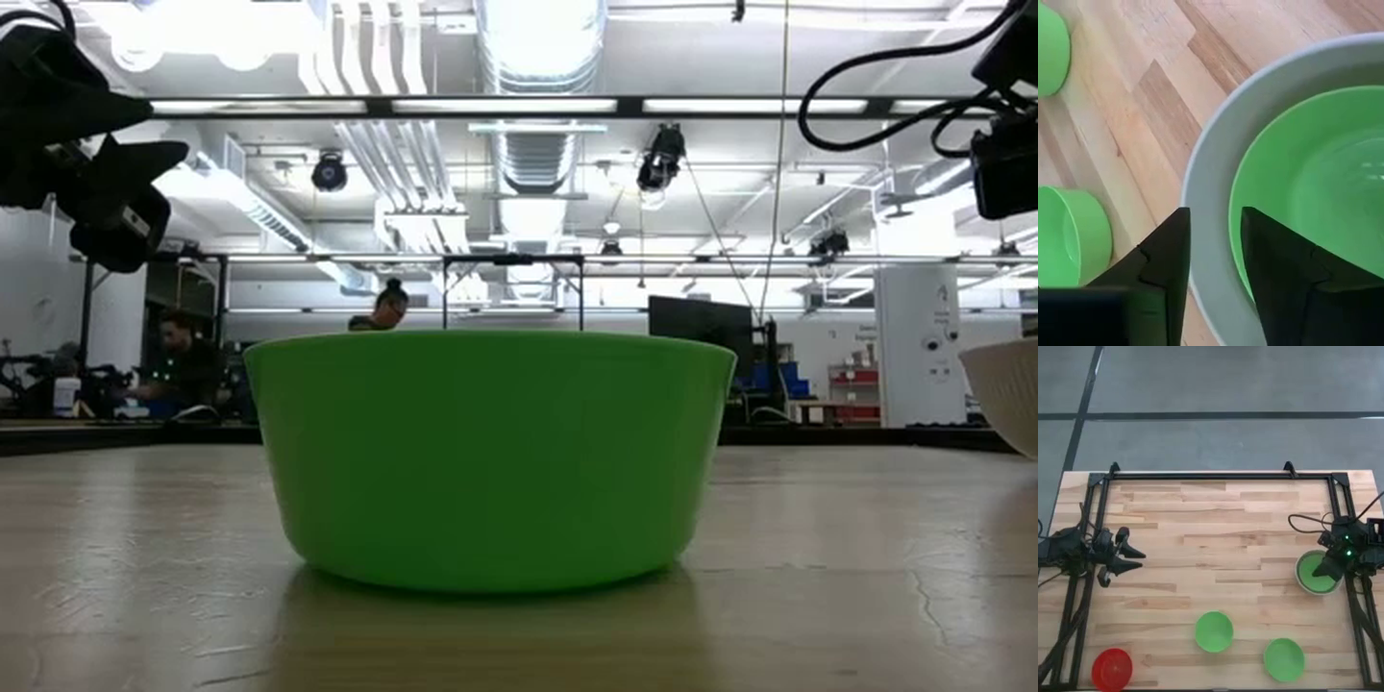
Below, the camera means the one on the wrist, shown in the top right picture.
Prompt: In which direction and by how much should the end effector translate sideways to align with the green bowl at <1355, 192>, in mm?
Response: right 76 mm

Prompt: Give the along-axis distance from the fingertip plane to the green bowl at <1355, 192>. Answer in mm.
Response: approx. 55 mm

